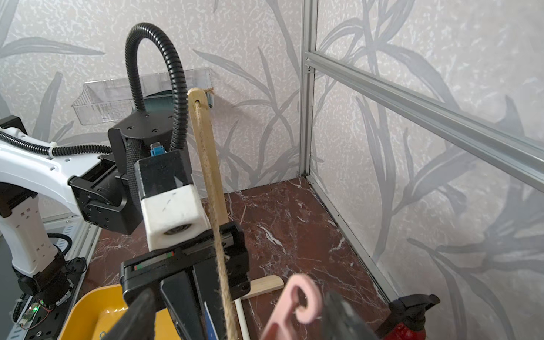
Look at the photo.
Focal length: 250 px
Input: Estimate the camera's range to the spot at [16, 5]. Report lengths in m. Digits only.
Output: 0.494
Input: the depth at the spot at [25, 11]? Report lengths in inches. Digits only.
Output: 19.9
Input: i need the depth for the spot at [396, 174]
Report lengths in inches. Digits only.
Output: 21.6
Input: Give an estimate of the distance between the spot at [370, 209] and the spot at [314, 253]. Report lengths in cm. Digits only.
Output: 17.4
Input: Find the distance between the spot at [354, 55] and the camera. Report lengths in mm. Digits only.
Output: 590
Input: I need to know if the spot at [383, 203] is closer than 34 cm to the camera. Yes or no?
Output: no
